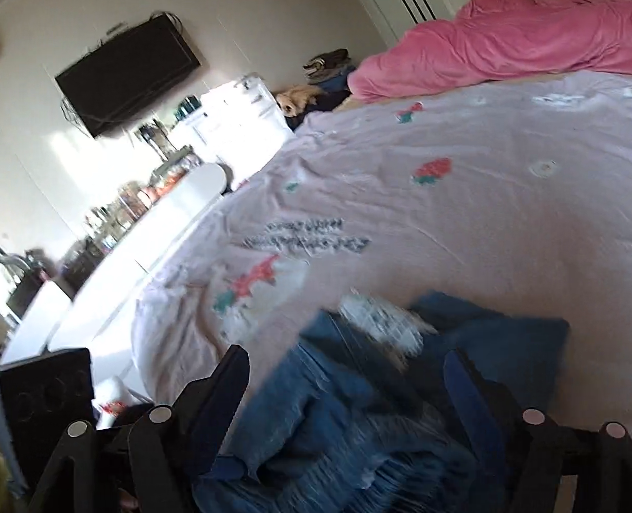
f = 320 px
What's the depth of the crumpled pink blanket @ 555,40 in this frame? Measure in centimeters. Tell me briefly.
39.9 cm.

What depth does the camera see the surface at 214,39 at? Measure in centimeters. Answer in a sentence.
Its depth is about 168.3 cm.

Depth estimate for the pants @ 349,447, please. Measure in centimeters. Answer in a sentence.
I'd say 13.0 cm.

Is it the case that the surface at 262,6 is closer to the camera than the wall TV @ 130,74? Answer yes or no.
no

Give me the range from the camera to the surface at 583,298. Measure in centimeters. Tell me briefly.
Close to 16.1 cm.

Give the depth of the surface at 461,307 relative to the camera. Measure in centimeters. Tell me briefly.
About 20.6 cm from the camera.

